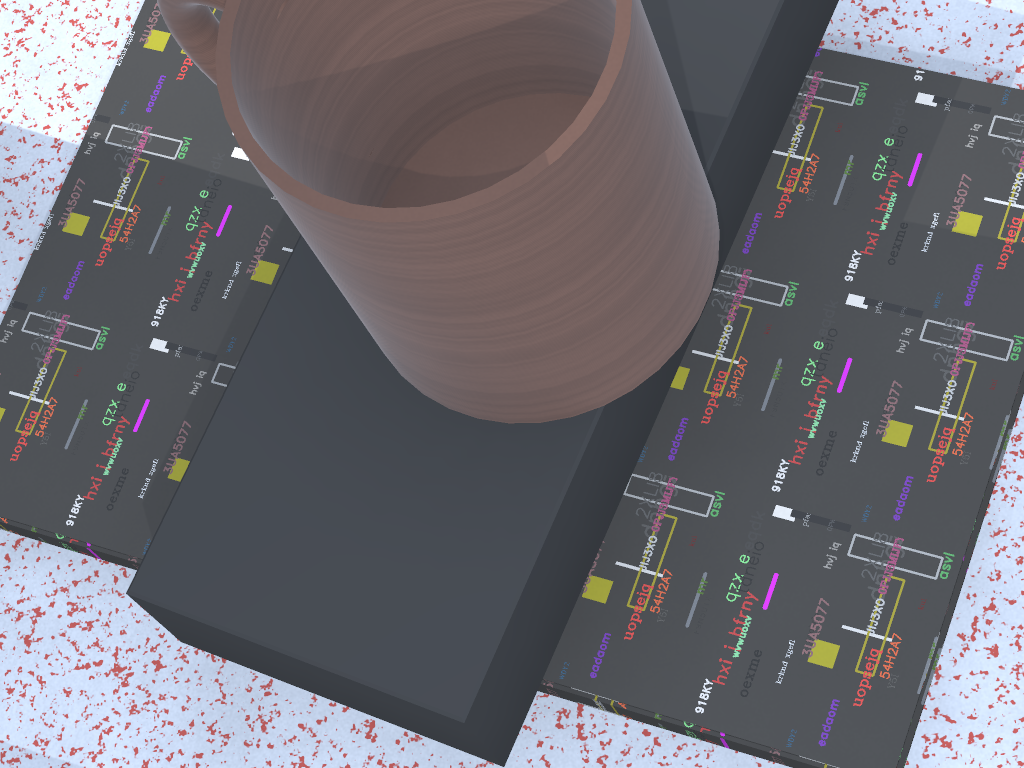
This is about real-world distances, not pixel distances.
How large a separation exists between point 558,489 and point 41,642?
145 mm

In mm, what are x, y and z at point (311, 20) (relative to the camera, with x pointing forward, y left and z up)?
(566, 41, 75)

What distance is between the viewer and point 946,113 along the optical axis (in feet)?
2.127

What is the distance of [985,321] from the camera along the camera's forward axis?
0.626 m

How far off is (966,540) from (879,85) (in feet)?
0.382

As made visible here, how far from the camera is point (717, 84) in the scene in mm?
622

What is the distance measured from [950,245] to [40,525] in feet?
0.740

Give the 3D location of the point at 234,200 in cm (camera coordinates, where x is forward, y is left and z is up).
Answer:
(68.5, 6.9, 4.5)

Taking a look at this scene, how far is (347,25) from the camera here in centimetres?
57.8

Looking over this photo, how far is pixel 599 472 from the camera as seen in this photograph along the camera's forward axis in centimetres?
61.0

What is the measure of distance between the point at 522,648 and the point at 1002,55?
0.621 ft

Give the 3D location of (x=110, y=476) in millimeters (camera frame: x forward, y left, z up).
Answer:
(663, 96, -22)

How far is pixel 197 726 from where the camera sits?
25.32 inches

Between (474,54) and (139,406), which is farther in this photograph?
(139,406)

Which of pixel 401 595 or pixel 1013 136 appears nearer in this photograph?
pixel 401 595

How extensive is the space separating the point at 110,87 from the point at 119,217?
0.124ft

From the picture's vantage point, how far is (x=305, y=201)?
51.7 centimetres

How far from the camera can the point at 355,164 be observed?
1.991 ft

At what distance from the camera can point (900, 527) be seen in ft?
2.008

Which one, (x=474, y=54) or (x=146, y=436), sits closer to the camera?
(x=474, y=54)

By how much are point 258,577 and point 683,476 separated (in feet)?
0.329
